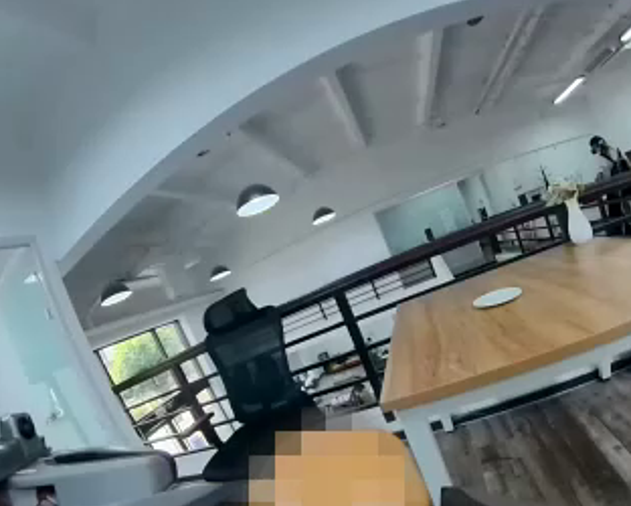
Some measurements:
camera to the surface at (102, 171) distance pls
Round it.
7 feet
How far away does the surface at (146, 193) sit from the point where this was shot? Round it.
7 feet
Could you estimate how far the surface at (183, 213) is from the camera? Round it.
19 feet
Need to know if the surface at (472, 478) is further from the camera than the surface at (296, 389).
No
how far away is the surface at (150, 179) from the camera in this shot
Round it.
7 feet
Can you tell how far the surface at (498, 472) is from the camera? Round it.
3 feet
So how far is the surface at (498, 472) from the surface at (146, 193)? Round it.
9 feet
